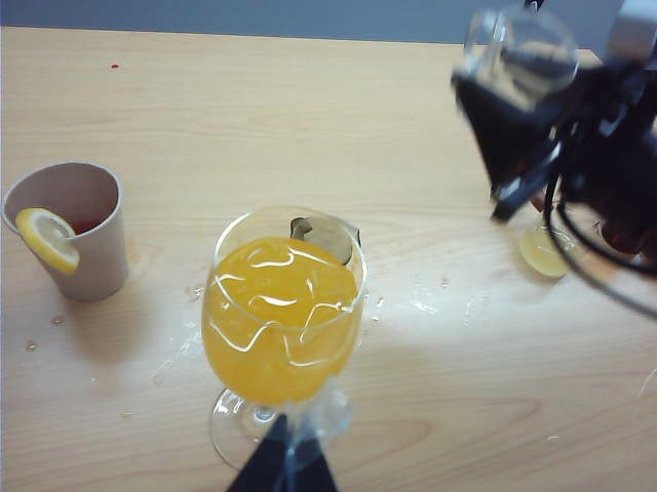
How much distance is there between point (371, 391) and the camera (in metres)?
0.38

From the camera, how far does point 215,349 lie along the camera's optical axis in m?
0.21

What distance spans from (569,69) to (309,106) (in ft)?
1.23

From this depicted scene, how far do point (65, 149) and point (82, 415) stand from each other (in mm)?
284

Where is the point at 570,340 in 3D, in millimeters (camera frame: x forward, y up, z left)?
(447, -89, -222)

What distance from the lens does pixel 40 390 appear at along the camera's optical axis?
1.097 feet

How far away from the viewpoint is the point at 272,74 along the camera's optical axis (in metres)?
0.63

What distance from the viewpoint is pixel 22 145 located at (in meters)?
0.47

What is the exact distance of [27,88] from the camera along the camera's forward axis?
20.70 inches

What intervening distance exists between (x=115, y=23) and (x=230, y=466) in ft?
1.91

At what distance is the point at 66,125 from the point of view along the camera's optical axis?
502 mm

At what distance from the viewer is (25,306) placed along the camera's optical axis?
37.0 centimetres

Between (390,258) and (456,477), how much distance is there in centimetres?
20.3

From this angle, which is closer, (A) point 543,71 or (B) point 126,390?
(A) point 543,71

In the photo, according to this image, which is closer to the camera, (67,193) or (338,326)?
(338,326)

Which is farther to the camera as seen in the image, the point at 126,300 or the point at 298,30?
the point at 298,30

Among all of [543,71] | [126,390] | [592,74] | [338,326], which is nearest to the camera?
[338,326]

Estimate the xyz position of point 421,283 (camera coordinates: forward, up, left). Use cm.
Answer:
(45.7, -3.5, -8.3)

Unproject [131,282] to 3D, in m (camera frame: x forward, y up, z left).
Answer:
(0.400, -0.030, 0.176)

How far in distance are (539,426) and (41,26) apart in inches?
28.76

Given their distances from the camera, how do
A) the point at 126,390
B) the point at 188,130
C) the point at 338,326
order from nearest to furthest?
the point at 338,326, the point at 126,390, the point at 188,130

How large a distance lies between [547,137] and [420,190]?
0.893ft

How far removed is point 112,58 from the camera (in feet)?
1.93
